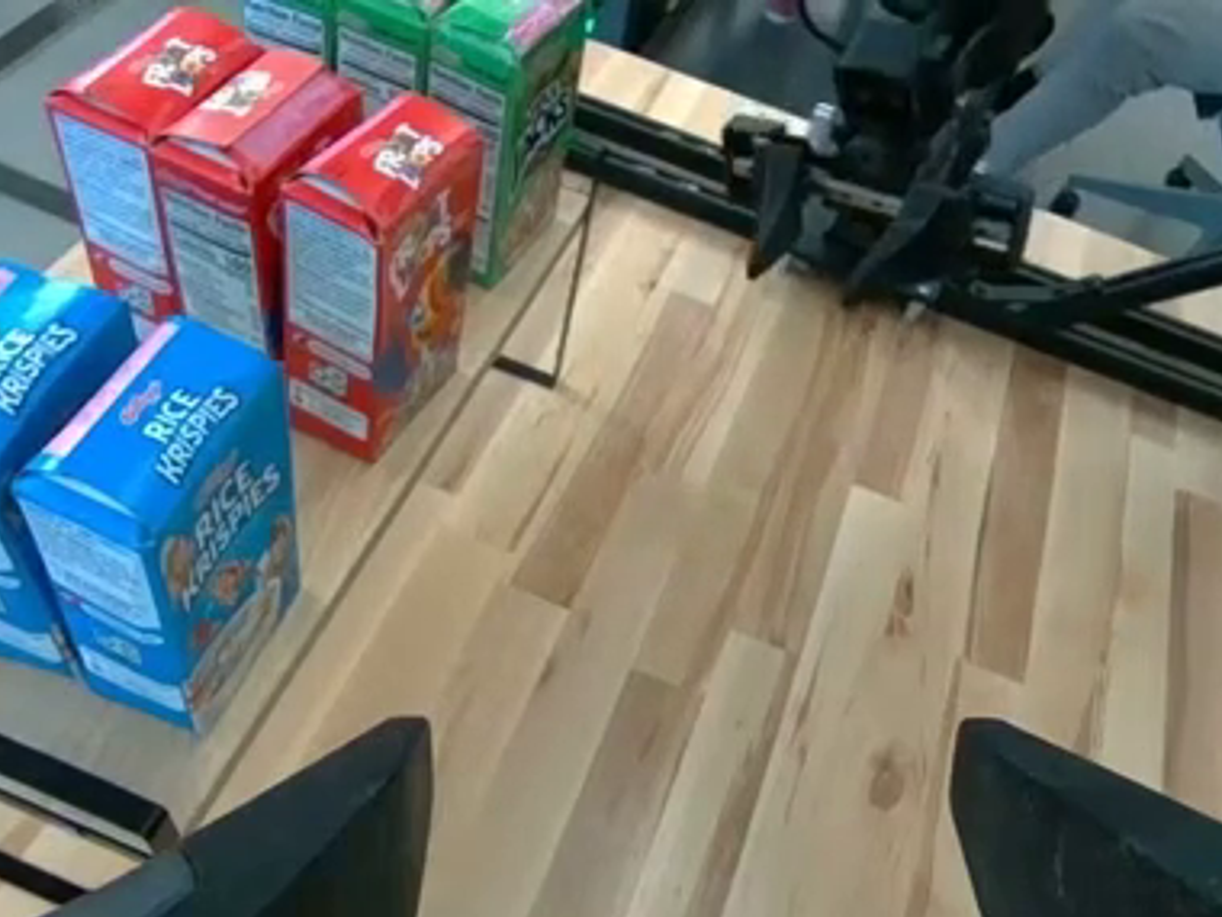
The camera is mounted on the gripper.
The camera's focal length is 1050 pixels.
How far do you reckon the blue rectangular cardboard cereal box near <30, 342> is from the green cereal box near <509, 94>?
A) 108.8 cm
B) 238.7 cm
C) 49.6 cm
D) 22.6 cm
D) 22.6 cm
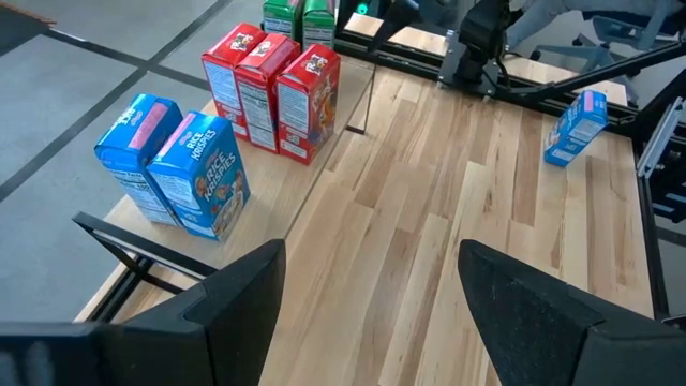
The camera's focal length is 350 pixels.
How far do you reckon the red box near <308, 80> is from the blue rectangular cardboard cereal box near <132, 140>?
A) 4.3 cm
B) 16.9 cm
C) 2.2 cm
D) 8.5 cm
B) 16.9 cm
